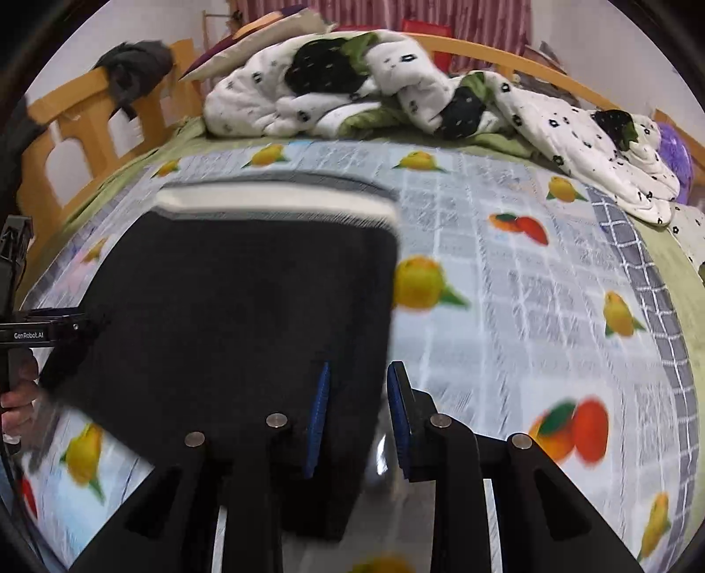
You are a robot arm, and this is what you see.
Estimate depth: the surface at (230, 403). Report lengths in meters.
I'd estimate 0.120 m.
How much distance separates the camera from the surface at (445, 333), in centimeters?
Roughly 19.4 cm from the viewpoint.
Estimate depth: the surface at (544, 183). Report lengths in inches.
13.1 in, roughly.
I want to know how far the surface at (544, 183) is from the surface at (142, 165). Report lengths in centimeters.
About 94.7 cm.
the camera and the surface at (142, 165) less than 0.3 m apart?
no
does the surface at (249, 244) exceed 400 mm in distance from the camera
no
